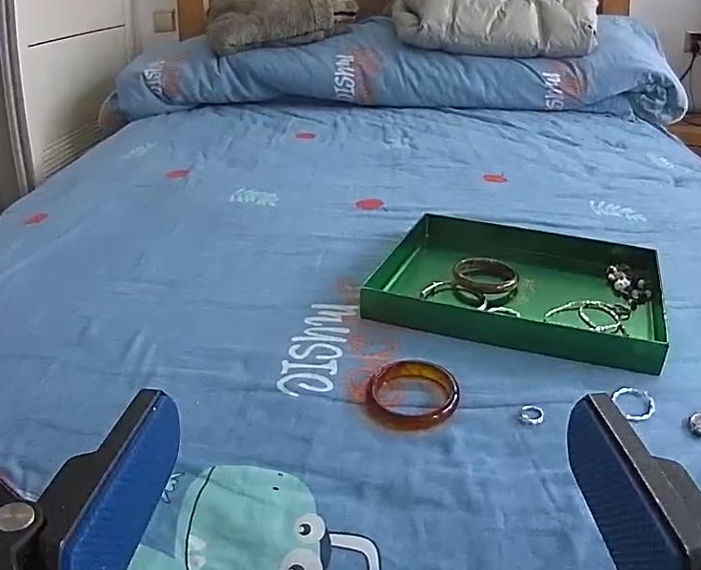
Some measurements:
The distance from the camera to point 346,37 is 147.8 cm.
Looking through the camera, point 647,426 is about 42.6 cm away.
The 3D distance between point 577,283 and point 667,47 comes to 165.3 cm.
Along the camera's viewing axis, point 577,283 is 63.8 cm out.
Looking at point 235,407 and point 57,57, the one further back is point 57,57.
